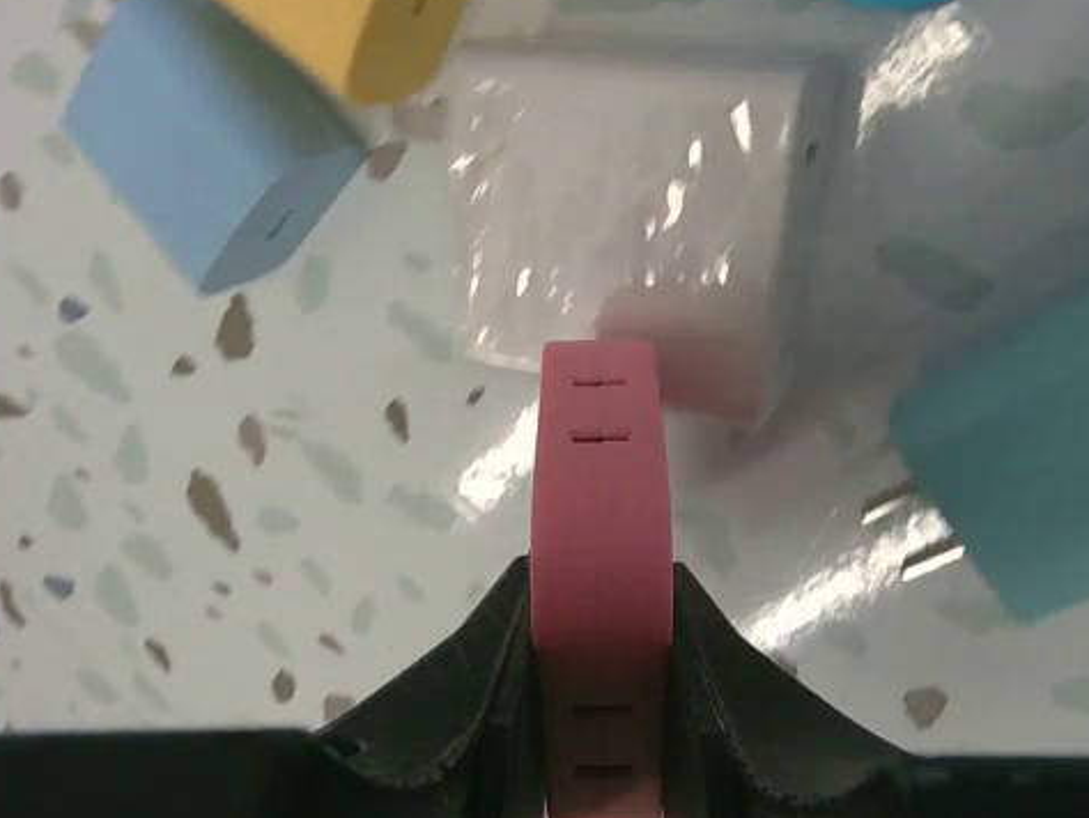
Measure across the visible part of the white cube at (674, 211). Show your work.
Real span ≈ 5.7 cm
Edge pixels: (449, 160), (800, 241)
Span in pixels = √((800 − 449)² + (241 − 160)²) = 360 px
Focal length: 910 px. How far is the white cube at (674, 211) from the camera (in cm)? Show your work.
Distance = focal length × real span / span in pixels = 910 × 5.7 / 360 = 14.4 cm
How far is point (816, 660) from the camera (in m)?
0.191
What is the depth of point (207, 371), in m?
0.226
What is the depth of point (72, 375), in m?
0.248
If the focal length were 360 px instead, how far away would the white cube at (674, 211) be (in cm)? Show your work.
Distance = focal length × real span / span in pixels = 360 × 5.7 / 360 = 5.7 cm
